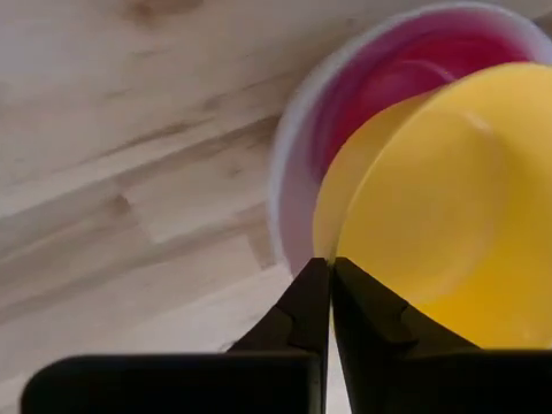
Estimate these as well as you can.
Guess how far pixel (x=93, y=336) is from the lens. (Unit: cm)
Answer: 22.7 cm
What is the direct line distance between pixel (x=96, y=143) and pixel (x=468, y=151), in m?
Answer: 0.171 m
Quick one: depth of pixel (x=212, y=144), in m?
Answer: 0.199 m
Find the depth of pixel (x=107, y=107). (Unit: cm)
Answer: 18.0 cm
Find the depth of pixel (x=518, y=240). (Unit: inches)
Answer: 6.4 in
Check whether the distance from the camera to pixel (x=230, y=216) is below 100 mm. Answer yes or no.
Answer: No
